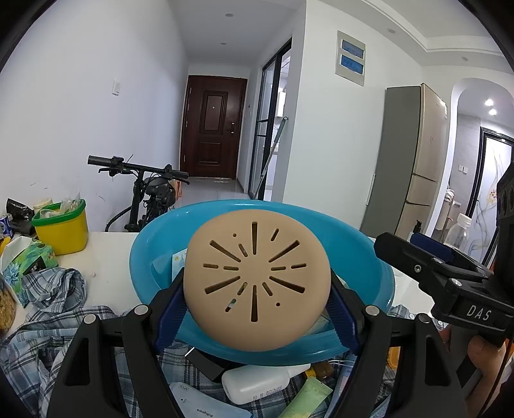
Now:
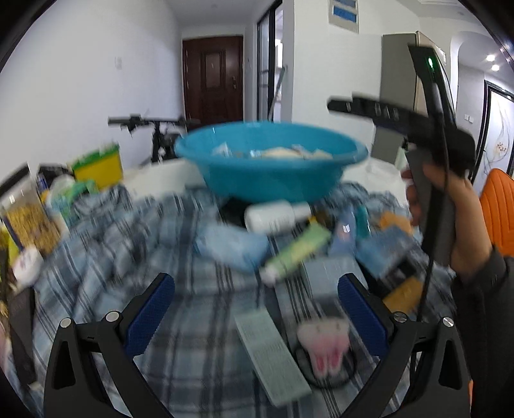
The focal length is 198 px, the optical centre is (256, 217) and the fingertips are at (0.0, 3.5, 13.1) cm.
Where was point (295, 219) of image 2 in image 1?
[289, 380]
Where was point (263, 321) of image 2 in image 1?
out of view
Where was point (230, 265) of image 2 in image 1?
out of view
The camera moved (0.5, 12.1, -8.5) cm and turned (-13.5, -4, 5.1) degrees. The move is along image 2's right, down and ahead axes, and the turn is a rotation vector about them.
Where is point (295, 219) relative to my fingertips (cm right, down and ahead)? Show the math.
Same point in image 1: (289, 380)
Lens distortion: too large to triangulate
Depth: about 26.5 cm
Right of the camera = (x - centre x) * depth / focal length = (295 - 256) * 26.5 / 198 = 5.2 cm
Down from the camera = (y - centre y) * depth / focal length = (219 - 217) * 26.5 / 198 = 0.3 cm
From the fingertips = (right, down, depth) - fingertips = (5.2, 0.3, 26.5) - (0.0, 3.5, 13.1) = (5.2, -3.2, 13.4) cm
Is that point where the fingertips would close? no
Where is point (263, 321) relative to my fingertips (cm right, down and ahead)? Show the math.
Same point in image 1: out of view, so can't triangulate
Depth: about 14.0 cm
Right of the camera: about 0.6 cm
Down from the camera: about 8.1 cm
From the fingertips = (right, down, depth) - fingertips = (0.6, 8.1, 14.0) - (0.0, 3.5, 13.1) = (0.6, 4.6, 0.9) cm
Is that point where the fingertips would close? no
